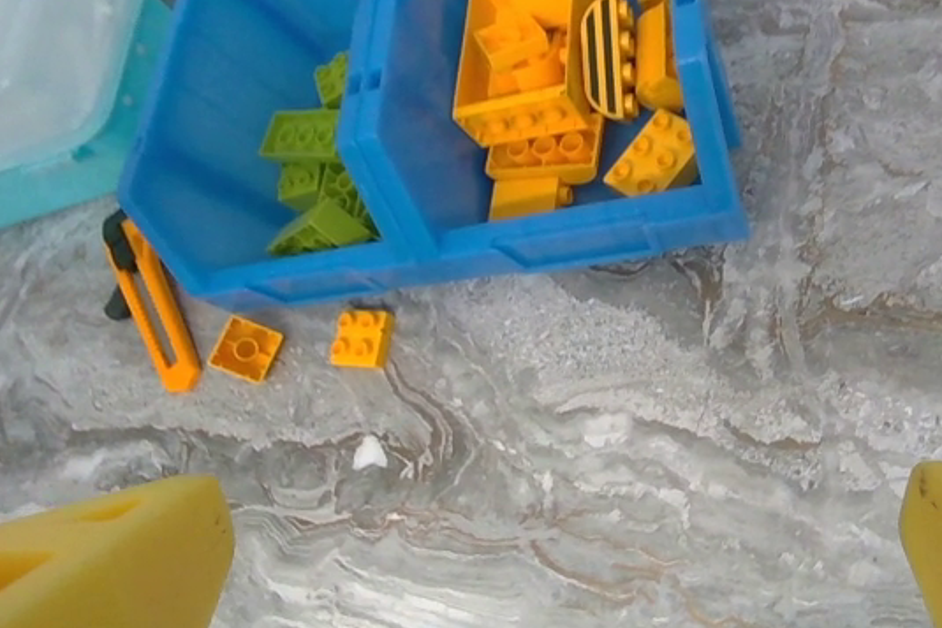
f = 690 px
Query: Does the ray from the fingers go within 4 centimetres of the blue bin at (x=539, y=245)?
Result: No.
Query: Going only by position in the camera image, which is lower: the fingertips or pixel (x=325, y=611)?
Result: In the camera image, pixel (x=325, y=611) appears lower than the fingertips.
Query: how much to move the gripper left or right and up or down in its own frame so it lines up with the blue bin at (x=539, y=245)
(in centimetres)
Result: Left 1 centimetre; down 6 centimetres.
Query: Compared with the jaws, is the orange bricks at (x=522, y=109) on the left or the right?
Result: Left.
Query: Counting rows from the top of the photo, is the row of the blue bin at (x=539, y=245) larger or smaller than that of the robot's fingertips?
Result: The row number is smaller for the blue bin at (x=539, y=245).
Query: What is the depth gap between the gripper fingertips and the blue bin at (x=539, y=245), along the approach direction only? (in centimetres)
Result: 22 centimetres.
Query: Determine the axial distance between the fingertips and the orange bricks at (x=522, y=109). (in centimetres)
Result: 27 centimetres.
